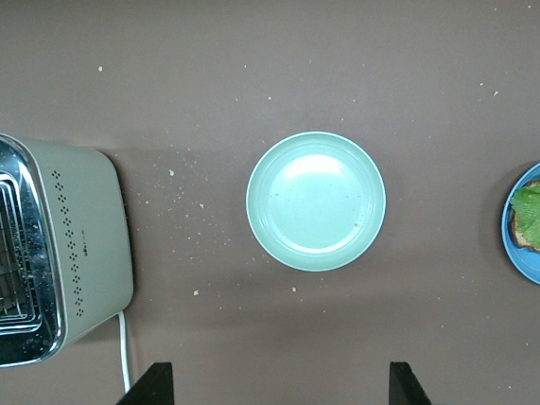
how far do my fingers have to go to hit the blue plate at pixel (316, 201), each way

Right 2.5 cm, then up 7.3 cm, then forward 37.7 cm

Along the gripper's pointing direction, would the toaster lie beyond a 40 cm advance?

No

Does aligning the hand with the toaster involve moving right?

No

